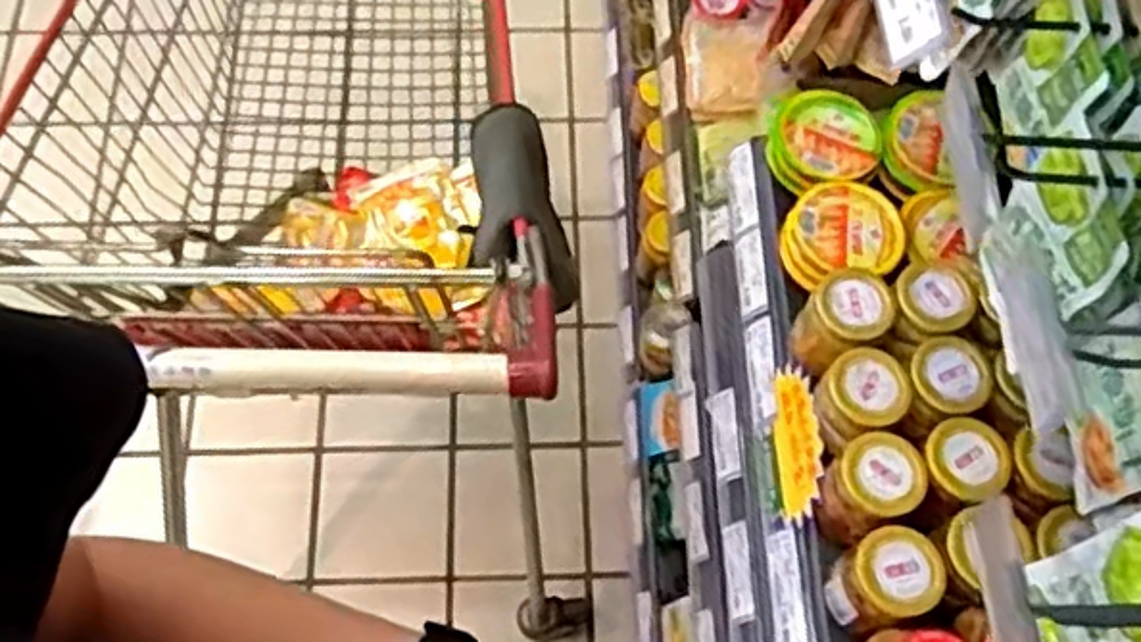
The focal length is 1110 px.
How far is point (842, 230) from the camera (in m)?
0.939
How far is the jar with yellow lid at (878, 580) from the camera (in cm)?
82.9
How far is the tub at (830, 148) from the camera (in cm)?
100.1
